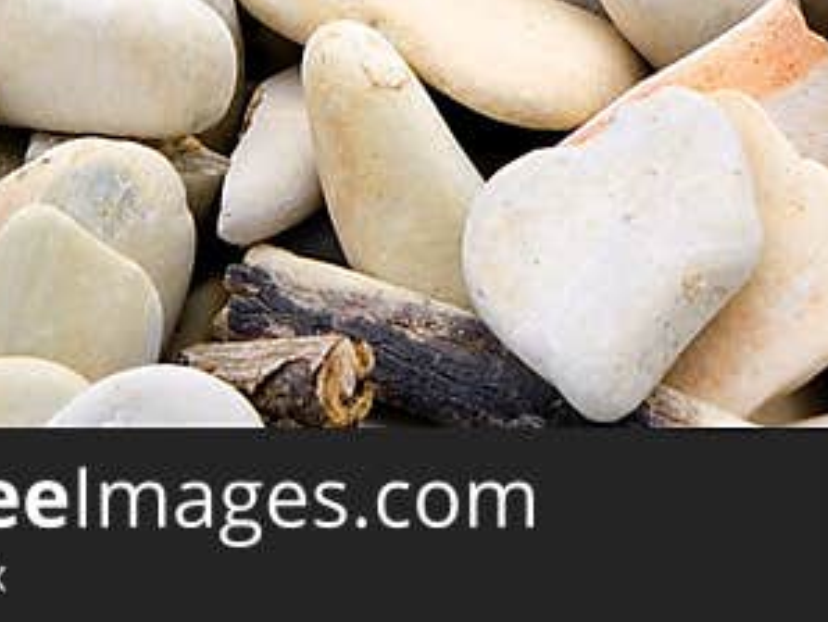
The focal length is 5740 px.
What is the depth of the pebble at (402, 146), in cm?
64.4
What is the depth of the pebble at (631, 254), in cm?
62.8
